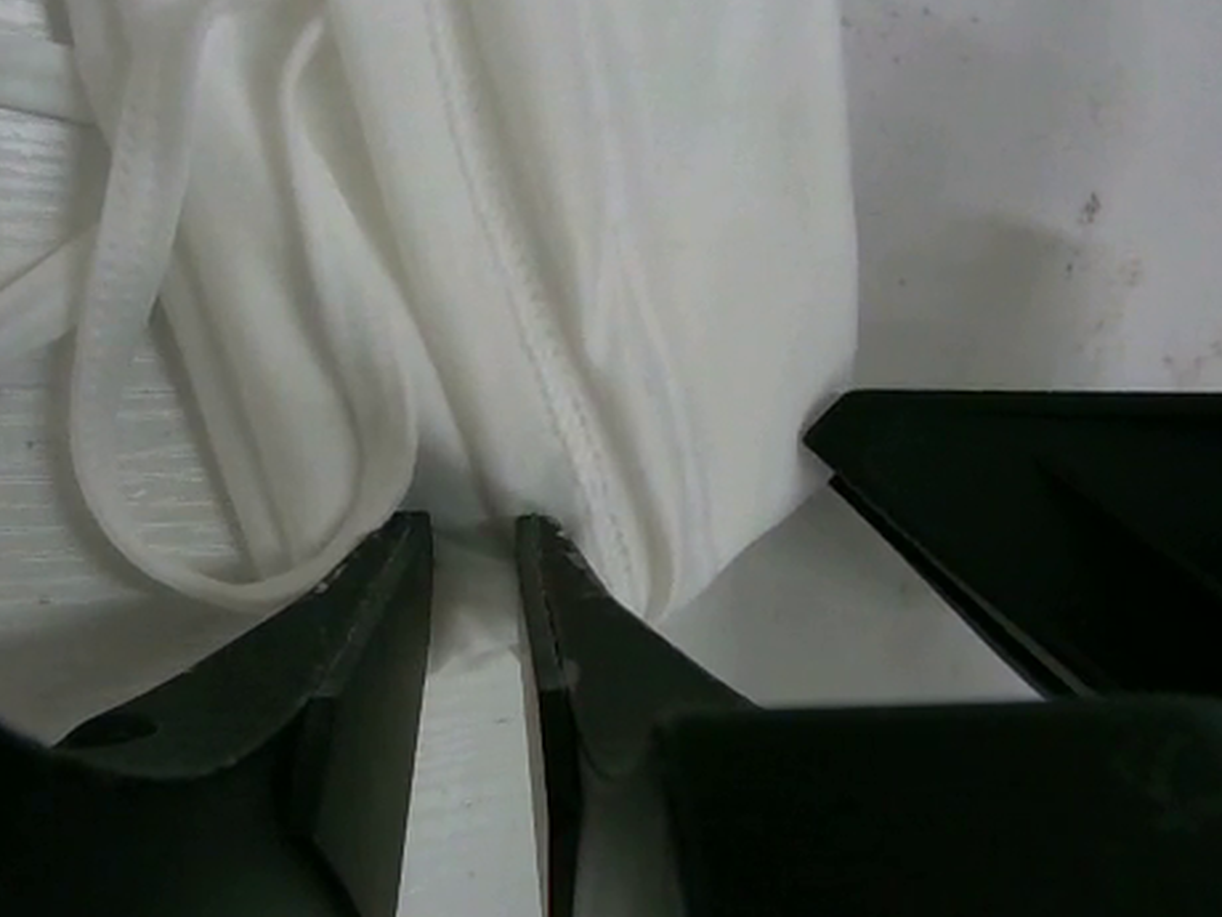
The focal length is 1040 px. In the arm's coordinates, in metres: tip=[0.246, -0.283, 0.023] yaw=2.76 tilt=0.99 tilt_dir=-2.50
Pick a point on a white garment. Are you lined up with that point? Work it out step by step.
White garment: pixel (458, 62)
Going straight down, the gripper lands at: (467, 539)
Offset right in the image ≈ -0.007 m
Offset up in the image ≈ 0.065 m
Image right, in the arm's axes = (cos(yaw), sin(yaw)) = (cos(2.76), sin(2.76)) = (-0.928, 0.372)
Image up, in the arm's axes = (-sin(yaw), cos(yaw)) = (-0.372, -0.928)
Move = offset right * image right + offset up * image up = -0.007 * (-0.928, 0.372) + 0.065 * (-0.372, -0.928) = (-0.018, -0.063) m
New position = tip + move = (0.246, -0.283) + (-0.018, -0.063) = (0.228, -0.346) m
Length of the move = sqrt((-0.018)^2 + (-0.063)^2) = 0.066 m
Lined up (within 0.02 m)? 0.066 >= 0.02, so no
